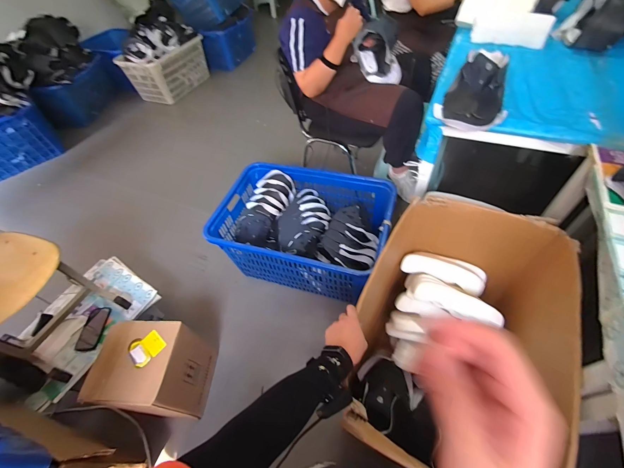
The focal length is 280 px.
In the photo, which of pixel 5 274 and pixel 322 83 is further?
pixel 322 83

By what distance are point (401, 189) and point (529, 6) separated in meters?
0.848

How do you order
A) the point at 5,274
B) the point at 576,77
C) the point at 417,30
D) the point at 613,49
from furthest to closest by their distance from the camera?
the point at 417,30, the point at 613,49, the point at 576,77, the point at 5,274

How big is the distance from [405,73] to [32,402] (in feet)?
6.365

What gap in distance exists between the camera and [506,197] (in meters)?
1.899

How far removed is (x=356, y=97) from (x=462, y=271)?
862mm

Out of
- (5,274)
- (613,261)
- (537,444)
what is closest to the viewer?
(537,444)

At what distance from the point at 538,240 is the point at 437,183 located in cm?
81.3

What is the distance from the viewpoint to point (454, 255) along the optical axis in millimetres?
1070

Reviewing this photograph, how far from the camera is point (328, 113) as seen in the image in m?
1.349

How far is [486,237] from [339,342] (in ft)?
2.223

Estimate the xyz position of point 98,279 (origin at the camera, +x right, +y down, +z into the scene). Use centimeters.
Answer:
(-96.4, 20.5, 127.4)

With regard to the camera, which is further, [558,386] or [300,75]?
[300,75]

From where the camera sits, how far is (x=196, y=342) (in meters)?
1.070

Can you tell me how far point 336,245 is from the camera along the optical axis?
1.192 meters

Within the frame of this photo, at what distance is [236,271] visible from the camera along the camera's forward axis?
153.0cm

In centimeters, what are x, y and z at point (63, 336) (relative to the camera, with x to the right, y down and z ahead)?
(-99.5, 40.8, 112.8)

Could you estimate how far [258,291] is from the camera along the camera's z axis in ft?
5.069

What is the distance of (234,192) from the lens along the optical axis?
52.81 inches

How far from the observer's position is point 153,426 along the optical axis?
3.819 ft

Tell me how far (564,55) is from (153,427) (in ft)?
7.235

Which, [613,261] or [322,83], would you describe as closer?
[613,261]

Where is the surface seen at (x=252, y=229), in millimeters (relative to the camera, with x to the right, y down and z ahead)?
(-276, -20, 1311)
